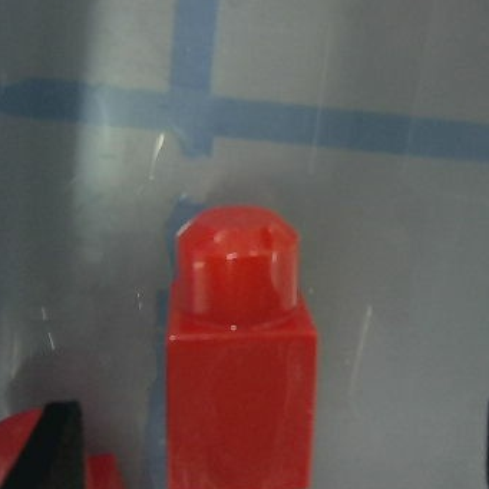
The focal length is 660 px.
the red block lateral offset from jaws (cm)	1.0 to the left
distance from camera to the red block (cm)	13.3
